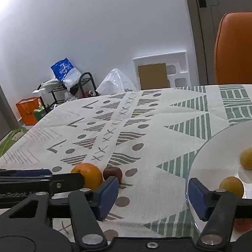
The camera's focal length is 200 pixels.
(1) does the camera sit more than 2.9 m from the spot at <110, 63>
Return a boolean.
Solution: false
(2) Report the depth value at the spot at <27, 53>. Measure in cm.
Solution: 208.7
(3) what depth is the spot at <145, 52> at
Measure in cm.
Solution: 165.0
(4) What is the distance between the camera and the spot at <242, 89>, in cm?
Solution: 37.3
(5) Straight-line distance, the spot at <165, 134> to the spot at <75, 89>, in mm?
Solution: 1790
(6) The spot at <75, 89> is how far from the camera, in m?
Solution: 1.964
